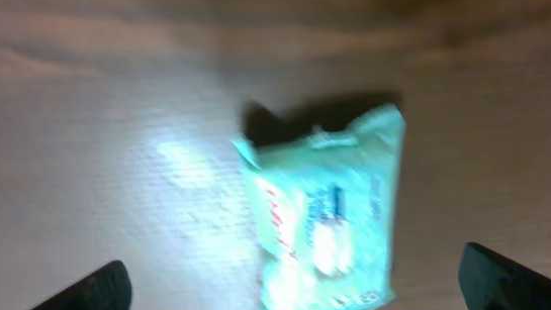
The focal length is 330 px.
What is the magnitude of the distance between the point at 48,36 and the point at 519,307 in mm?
183

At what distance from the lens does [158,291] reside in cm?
20.6

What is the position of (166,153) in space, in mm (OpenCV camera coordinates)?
(-54, 0, 165)

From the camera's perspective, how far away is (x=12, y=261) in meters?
0.189

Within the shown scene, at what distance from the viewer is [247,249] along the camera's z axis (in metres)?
0.196

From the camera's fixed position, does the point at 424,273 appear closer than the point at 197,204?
No

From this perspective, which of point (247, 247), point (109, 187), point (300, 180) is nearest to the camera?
point (300, 180)

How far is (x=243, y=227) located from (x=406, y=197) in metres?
0.096

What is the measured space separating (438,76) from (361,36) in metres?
0.044

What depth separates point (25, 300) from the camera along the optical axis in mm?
203

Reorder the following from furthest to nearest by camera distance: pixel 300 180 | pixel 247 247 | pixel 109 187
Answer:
pixel 247 247, pixel 109 187, pixel 300 180

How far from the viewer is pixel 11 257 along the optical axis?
0.616ft

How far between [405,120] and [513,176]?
80 millimetres

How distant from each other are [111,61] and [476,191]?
0.669 ft

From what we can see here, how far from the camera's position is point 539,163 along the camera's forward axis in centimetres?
18.2

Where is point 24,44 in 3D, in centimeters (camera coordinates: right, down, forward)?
(-10.5, -4.6, 13.9)

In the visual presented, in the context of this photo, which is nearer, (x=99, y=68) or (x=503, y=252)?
(x=99, y=68)

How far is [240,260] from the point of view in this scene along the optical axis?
19.9 centimetres

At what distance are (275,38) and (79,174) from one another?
0.389ft

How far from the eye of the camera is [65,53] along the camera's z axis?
14.1 cm

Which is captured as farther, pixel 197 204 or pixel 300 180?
pixel 197 204

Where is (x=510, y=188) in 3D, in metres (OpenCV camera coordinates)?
(0.139, 0.020, 0.189)

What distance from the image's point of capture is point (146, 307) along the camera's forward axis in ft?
0.696
